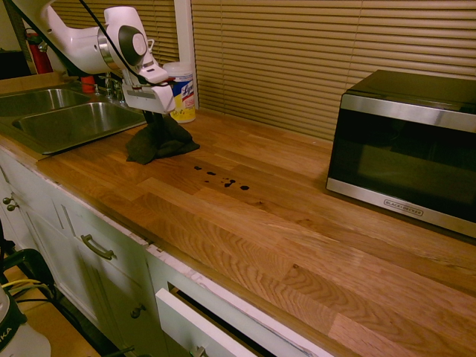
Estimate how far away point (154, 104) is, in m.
0.771
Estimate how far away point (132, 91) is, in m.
0.821
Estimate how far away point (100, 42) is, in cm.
61.7
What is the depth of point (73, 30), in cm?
63.2
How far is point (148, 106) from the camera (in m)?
0.797
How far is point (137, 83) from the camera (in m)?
0.741
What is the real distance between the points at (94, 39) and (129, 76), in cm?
13.0
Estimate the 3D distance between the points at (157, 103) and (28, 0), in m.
0.328
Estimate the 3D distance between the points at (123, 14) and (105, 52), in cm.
11.2
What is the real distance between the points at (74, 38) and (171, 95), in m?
0.235
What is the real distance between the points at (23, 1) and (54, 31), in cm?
9.2
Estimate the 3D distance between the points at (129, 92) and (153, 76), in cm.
15.3
